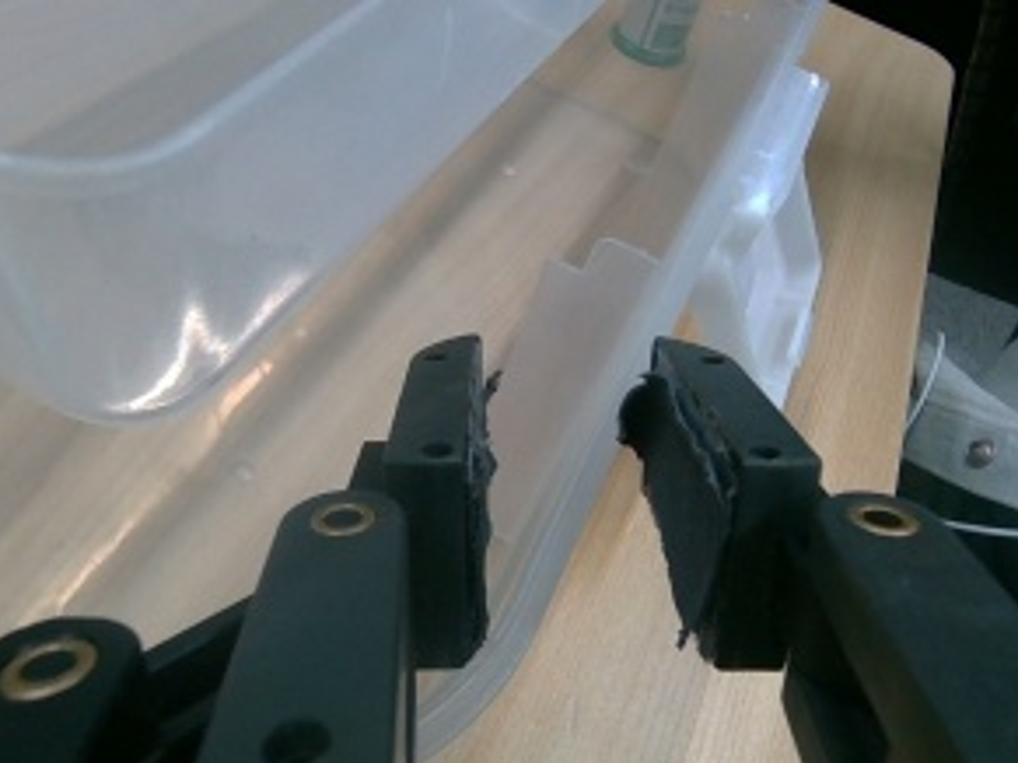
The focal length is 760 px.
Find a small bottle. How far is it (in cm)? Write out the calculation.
Position in the image: (641, 43)
Opposite edges: (613, 33), (687, 33)
Apparent size = 687 - 613 = 74 px
Real size ~ 3.7 cm
Depth = focal length * real size / apparent size = 760 * 3.7 / 74 = 38.0 cm
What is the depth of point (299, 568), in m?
0.07
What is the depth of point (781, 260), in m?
0.20
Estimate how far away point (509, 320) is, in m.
0.25
